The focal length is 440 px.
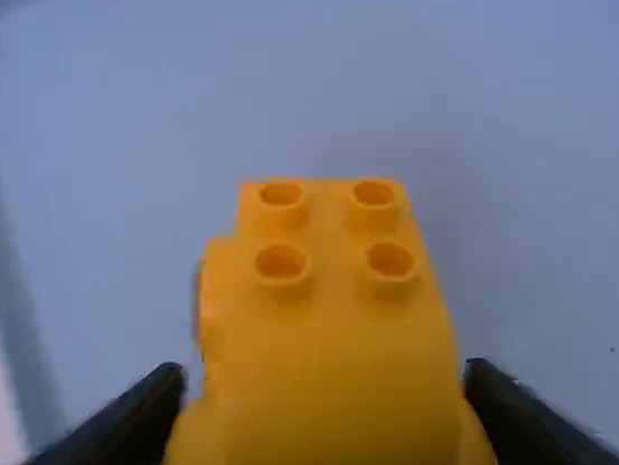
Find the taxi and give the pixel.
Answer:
(328, 342)

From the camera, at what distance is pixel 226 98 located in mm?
173

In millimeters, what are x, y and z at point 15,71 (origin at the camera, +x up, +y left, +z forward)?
(64, 118, 176)

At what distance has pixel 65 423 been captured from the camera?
151mm

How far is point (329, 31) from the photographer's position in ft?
0.58

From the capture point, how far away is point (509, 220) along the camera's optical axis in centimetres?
15.8

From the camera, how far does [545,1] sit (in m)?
0.17

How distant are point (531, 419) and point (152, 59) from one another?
178mm

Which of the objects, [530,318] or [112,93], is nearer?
[530,318]

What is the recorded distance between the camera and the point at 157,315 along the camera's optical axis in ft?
0.52

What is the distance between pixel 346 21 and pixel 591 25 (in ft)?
0.33

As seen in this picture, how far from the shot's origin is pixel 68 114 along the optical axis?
0.567 ft

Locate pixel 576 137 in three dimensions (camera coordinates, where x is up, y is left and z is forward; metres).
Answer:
(0.036, -0.103, 0.163)

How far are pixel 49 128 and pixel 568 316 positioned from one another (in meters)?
0.21

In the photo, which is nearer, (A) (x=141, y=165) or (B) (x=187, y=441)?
(B) (x=187, y=441)

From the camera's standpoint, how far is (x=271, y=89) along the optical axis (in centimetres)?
17.3

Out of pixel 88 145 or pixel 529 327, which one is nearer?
pixel 529 327

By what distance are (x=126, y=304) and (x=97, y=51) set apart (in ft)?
0.34
